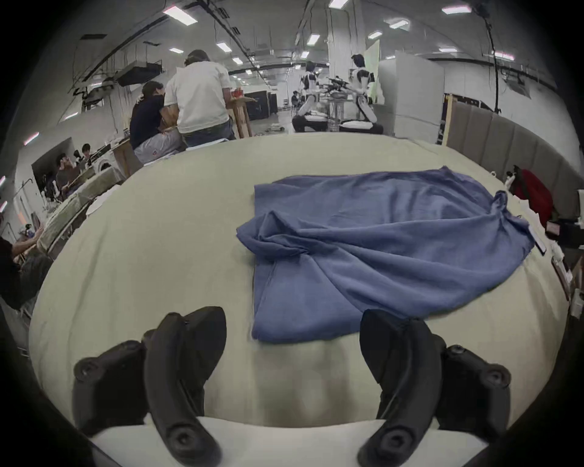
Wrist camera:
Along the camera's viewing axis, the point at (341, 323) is 12.6cm out.
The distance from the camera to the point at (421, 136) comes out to 218.1cm.
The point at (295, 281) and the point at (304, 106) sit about 368.7cm from each other.
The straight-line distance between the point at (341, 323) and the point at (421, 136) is 353.9cm.
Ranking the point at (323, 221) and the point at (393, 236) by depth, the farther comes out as the point at (323, 221).
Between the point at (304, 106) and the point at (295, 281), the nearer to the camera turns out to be the point at (295, 281).
